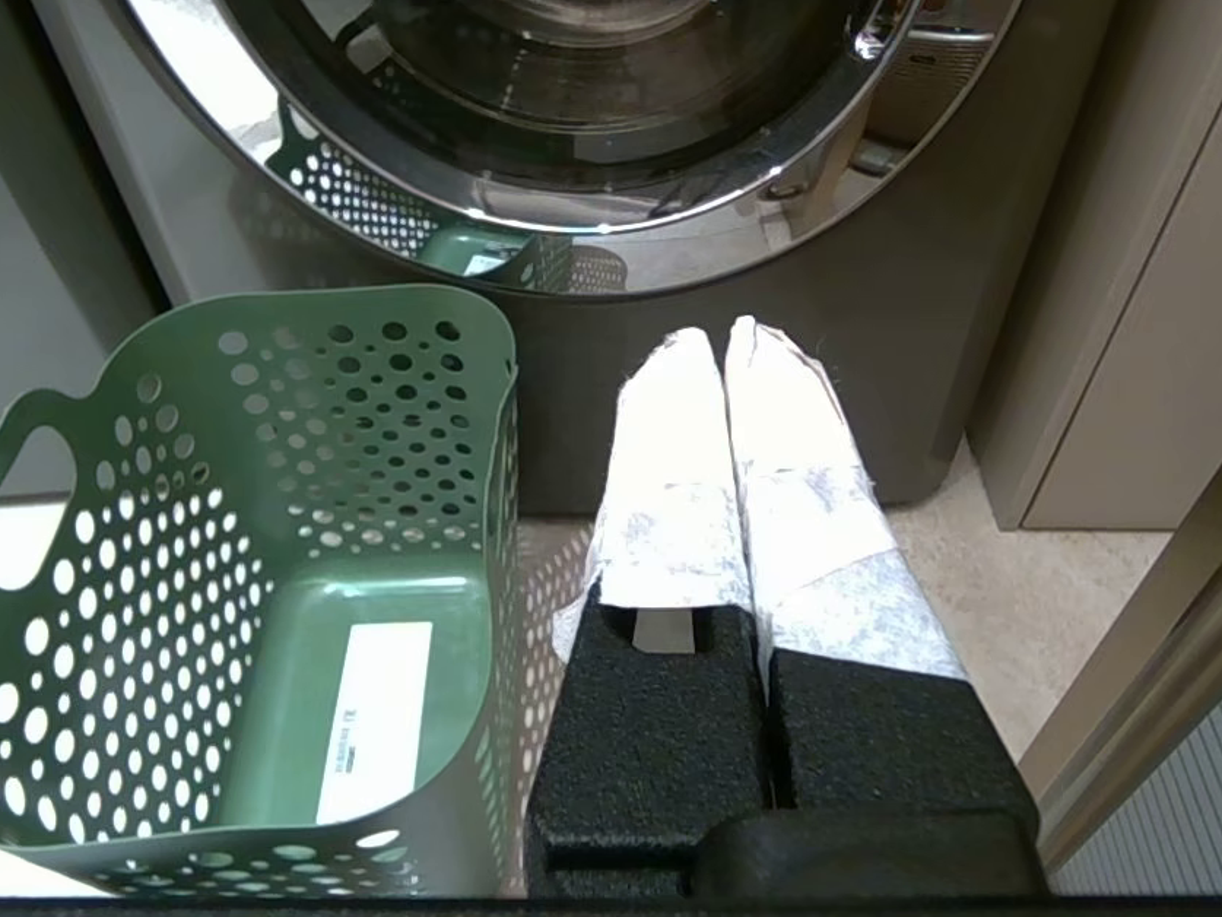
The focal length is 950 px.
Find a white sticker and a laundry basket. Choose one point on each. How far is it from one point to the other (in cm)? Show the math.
White sticker: pixel (370, 773), depth ≈ 72.4 cm
Laundry basket: pixel (234, 703), depth ≈ 73.8 cm
Difference across the image ≈ 12.1 cm
Depth difference = 73.8 - 72.4 = 1.4 cm
Distance = √(difference across the image² + depth difference²) = √(12.1² + 1.4²) = 12.2 cm
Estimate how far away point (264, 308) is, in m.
0.67
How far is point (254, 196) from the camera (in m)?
0.65
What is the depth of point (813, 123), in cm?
59.1
